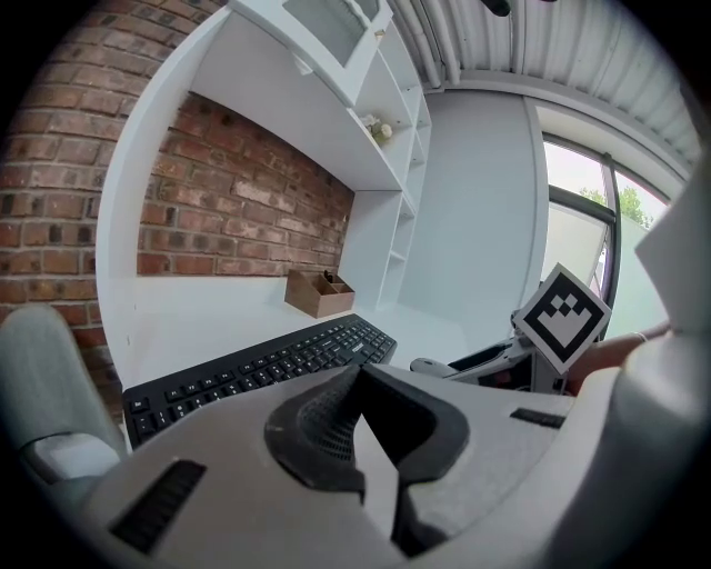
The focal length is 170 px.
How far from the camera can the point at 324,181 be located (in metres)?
0.657

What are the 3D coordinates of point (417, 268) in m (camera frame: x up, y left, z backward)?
(0.080, -0.326, -0.886)

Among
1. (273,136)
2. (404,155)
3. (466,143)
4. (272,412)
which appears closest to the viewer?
(272,412)

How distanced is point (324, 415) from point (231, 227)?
0.542 metres

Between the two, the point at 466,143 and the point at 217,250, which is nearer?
the point at 217,250

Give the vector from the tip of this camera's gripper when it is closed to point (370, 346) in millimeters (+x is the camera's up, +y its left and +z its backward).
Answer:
(-75, -19, -218)

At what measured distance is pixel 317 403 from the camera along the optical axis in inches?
2.58

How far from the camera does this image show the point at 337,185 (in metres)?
0.722

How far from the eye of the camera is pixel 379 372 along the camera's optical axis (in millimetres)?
94

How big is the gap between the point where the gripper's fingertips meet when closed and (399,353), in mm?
306

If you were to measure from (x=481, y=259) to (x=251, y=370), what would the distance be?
3.435ft

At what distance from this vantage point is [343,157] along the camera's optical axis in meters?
0.461

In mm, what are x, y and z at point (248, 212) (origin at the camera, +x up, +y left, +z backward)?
(216, 335, -441)

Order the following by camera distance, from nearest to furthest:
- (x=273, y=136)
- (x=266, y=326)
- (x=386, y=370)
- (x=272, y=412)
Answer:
(x=272, y=412) → (x=386, y=370) → (x=266, y=326) → (x=273, y=136)

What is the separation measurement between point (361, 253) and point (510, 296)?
0.949m

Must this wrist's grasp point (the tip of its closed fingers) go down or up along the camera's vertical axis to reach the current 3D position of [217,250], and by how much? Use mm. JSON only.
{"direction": "up", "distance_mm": 146}

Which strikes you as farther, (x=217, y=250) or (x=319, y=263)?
(x=319, y=263)

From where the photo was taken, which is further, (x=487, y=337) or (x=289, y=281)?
(x=487, y=337)

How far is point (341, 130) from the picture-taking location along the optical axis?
33.5 centimetres

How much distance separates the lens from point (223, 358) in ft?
0.521

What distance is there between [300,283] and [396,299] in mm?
579

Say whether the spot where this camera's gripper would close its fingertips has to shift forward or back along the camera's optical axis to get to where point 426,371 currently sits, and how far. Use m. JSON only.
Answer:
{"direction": "forward", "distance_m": 0.084}

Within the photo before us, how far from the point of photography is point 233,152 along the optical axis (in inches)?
13.27

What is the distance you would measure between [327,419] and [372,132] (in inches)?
33.56

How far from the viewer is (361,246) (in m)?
0.714

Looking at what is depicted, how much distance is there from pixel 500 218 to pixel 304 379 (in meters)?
1.205

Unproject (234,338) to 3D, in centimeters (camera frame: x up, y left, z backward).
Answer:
(-11.2, 24.7, -28.6)
